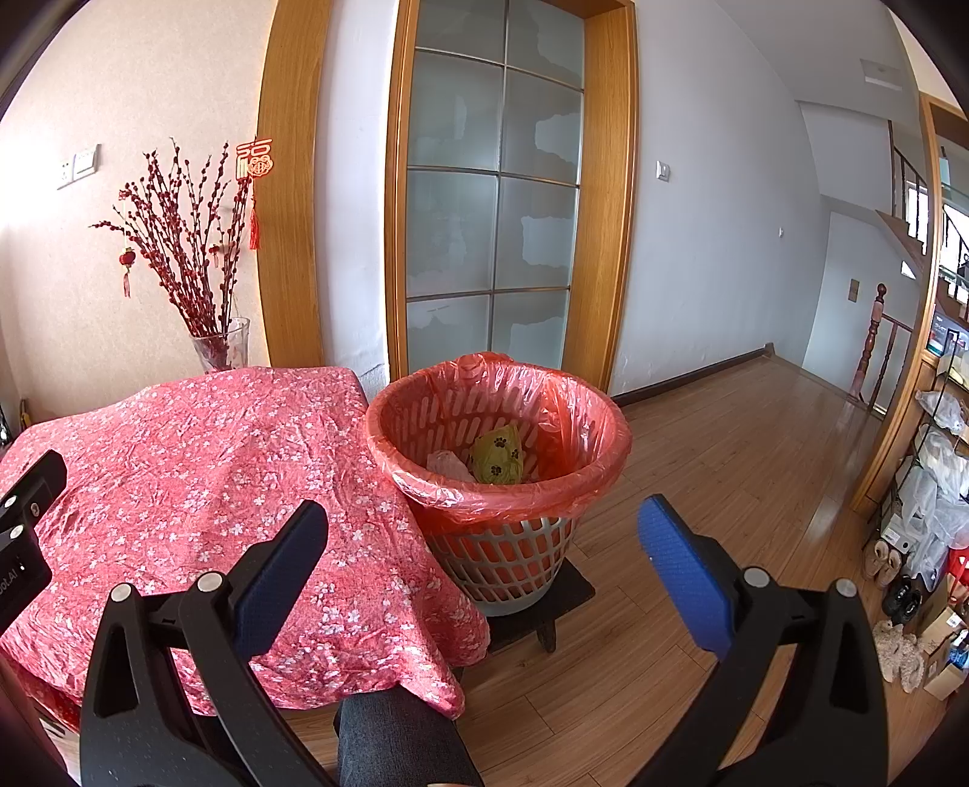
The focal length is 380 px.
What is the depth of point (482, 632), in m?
0.297
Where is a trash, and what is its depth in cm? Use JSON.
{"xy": [442, 457], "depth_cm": 52.8}
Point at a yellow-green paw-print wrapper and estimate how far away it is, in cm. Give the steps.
Pixel: (496, 452)
Opposite edges: (471, 454), (521, 454)
Span in pixels = 521 − 471 = 50 px
Real span ≈ 7.1 cm
Distance = focal length × real span / span in pixels = 380 × 7.1 / 50 = 54.0 cm
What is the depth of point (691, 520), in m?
1.179
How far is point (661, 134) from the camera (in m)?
1.269
